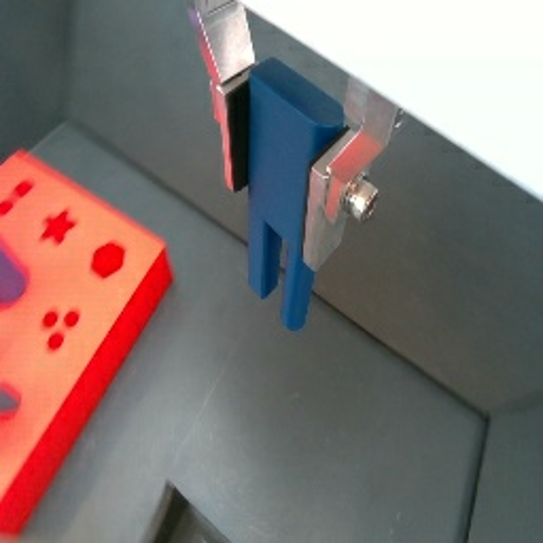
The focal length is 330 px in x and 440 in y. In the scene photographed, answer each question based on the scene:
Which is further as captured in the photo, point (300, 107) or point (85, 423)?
point (85, 423)

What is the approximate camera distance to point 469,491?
0.308m

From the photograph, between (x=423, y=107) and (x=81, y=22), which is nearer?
(x=423, y=107)

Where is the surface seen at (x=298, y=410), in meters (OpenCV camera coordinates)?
(0.033, 0.106, 0.335)

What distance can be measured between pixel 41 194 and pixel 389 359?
0.419 m

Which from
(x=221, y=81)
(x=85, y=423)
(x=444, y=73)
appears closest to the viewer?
(x=444, y=73)

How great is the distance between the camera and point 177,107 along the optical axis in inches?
16.87

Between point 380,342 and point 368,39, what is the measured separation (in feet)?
1.086

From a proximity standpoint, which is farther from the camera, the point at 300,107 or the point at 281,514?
the point at 281,514

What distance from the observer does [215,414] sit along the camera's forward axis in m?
0.330

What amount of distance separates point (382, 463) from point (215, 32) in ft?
1.027

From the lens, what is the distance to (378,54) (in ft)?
0.232

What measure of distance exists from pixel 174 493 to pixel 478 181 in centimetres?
33.3

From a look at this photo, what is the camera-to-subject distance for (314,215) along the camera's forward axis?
11.5 cm

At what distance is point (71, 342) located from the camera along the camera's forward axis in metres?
0.303

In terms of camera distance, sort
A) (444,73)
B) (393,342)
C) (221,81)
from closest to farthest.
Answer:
(444,73)
(221,81)
(393,342)

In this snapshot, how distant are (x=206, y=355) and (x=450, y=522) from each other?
0.260 meters

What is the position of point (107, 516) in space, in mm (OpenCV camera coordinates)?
(-140, 163, 289)

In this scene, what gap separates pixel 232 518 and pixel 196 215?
0.892 feet

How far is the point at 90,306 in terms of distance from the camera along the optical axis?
32.0 cm

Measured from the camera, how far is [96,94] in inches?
18.84

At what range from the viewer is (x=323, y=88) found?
355 mm

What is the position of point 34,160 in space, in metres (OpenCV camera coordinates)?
(-0.331, -0.120, 0.471)
